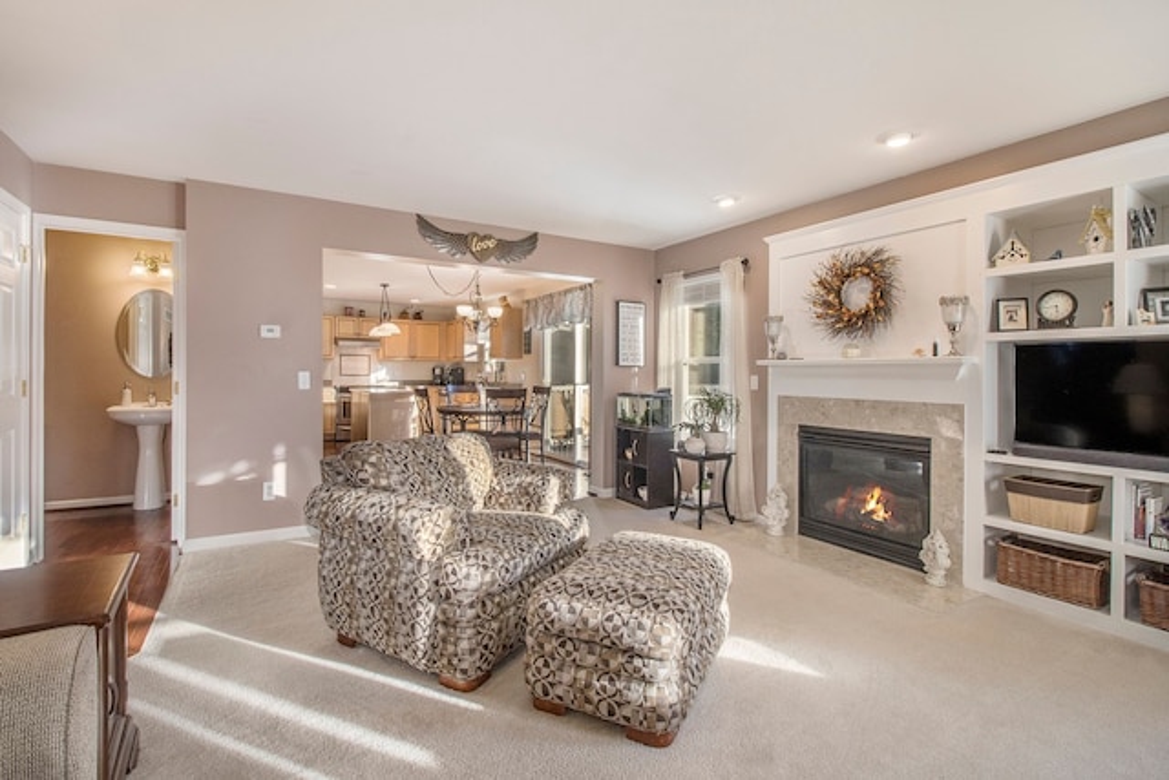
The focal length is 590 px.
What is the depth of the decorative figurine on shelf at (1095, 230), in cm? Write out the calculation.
Endpoints: (1098, 206), (1096, 253)
Physical size ≈ 23.3 cm
Size in the image = √((1098 - 1096)² + (253 - 206)²) = 47 px
Depth = focal length × physical size / size in the image = 590 × 23.3 / 47 = 292.5 cm
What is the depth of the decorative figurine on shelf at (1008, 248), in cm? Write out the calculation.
Endpoints: (991, 258), (1030, 258)
Physical size ≈ 21.5 cm
Size in the image = 1030 - 991 = 39 px
Depth = focal length × physical size / size in the image = 590 × 21.5 / 39 = 325.3 cm
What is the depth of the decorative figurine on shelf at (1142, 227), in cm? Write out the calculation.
Endpoints: (1143, 205), (1143, 248)
Physical size ≈ 20.0 cm
Size in the image = 248 - 205 = 43 px
Depth = focal length × physical size / size in the image = 590 × 20.0 / 43 = 274.4 cm
